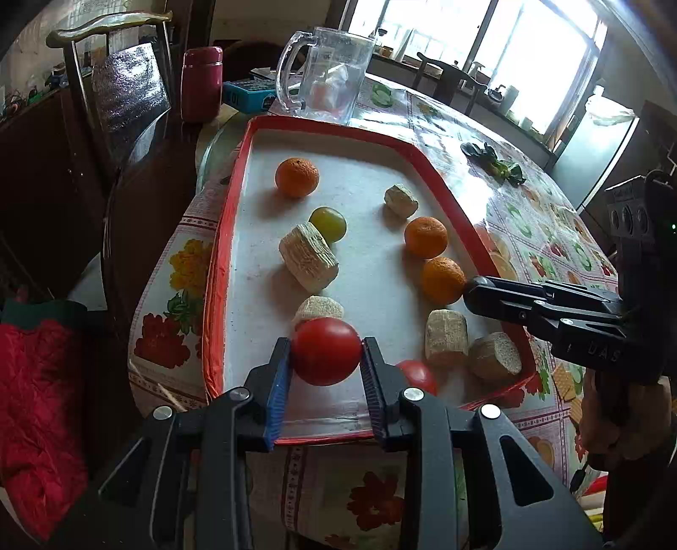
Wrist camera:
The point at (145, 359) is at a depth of 125 millimeters.
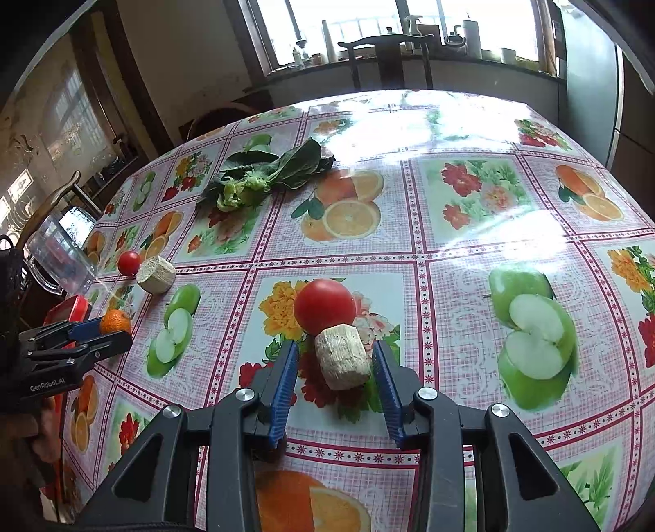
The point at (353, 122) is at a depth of 278 millimeters.
